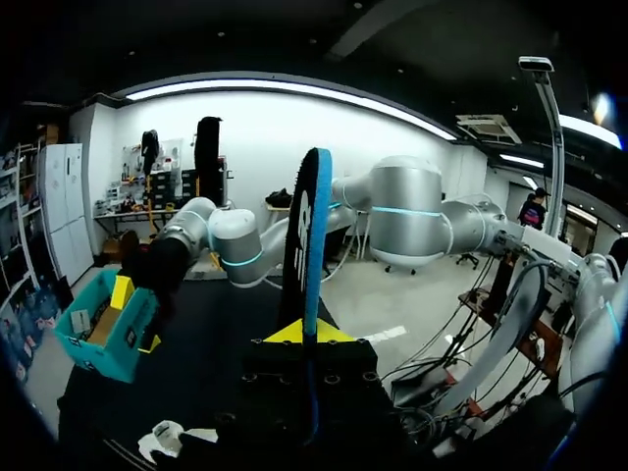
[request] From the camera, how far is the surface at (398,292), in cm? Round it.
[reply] 232 cm
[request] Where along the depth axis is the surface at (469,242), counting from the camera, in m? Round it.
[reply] 0.35 m
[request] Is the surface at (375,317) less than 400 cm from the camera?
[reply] Yes
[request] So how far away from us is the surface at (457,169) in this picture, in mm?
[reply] 3841 mm
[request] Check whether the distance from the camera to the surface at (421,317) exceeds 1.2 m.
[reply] Yes
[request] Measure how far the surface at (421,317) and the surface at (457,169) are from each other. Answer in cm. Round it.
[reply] 396 cm
